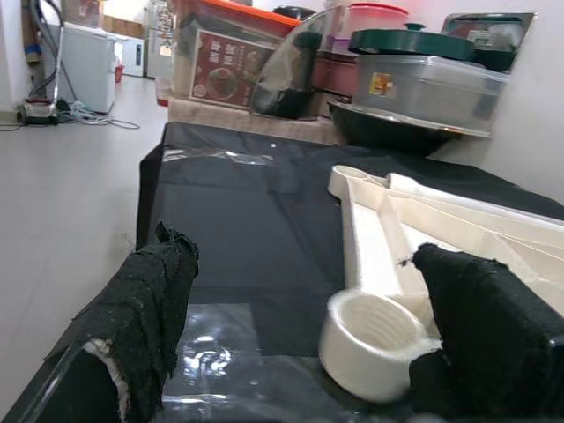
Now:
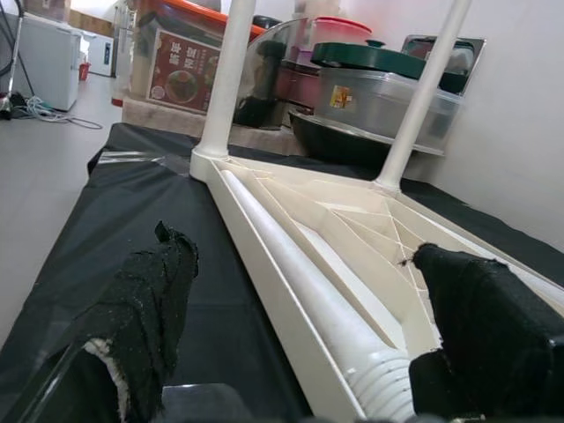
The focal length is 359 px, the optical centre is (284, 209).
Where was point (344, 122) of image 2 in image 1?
[384, 108]
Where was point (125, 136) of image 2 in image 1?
[180, 134]
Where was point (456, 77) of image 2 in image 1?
[502, 54]
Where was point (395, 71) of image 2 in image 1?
[437, 54]
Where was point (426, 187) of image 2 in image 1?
[472, 170]
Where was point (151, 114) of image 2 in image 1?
[194, 111]
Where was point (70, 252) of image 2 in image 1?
hidden
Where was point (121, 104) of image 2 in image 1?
[166, 104]
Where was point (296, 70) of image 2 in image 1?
[332, 59]
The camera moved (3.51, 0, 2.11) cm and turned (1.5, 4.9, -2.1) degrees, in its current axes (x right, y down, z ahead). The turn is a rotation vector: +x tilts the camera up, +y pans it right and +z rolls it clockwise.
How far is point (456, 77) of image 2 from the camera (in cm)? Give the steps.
Same point in image 1: (502, 54)
Lens distortion: small
With the camera's turn undone = (502, 54) rotated by (-1.5, -4.9, 2.1) degrees = (465, 79)
Shift in x = 465 − 456 = 9 px, too small to triangulate
Depth by eye ≈ 92.0 cm
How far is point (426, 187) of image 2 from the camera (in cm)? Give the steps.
Same point in image 1: (472, 170)
Lens distortion: small
With the camera's turn undone = (472, 170) rotated by (-1.5, -4.9, 2.1) degrees = (435, 187)
Shift in x = 435 − 426 = 9 px, too small to triangulate
Depth by eye ≈ 94.1 cm
